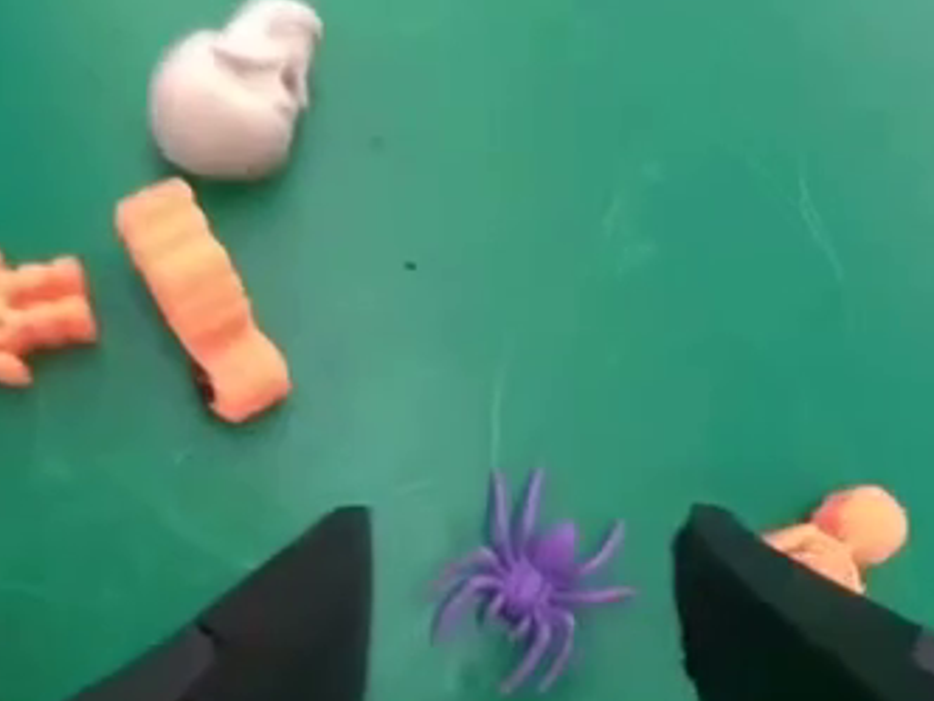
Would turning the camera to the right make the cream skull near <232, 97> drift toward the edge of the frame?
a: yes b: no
a
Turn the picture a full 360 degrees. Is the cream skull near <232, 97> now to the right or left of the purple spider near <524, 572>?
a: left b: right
a
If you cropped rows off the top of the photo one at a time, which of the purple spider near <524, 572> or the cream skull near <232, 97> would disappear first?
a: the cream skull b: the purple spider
a
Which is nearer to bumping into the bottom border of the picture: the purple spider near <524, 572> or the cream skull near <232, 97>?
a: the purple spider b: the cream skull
a
